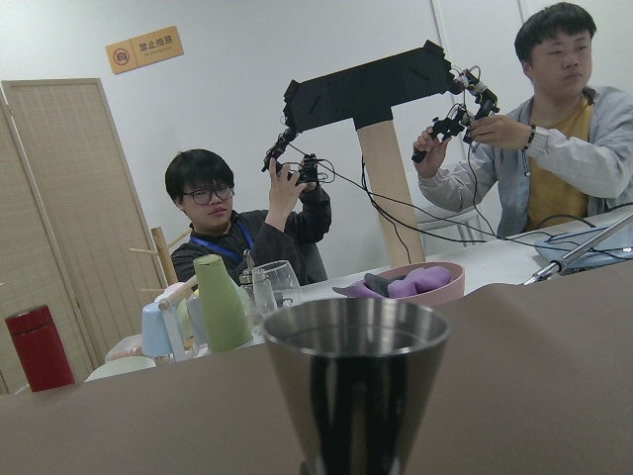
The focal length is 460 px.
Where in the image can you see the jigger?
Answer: (356, 387)
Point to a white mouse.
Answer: Not in view
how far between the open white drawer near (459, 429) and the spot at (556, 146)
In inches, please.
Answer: Can't see any open white drawer
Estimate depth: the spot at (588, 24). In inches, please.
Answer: 48.4in
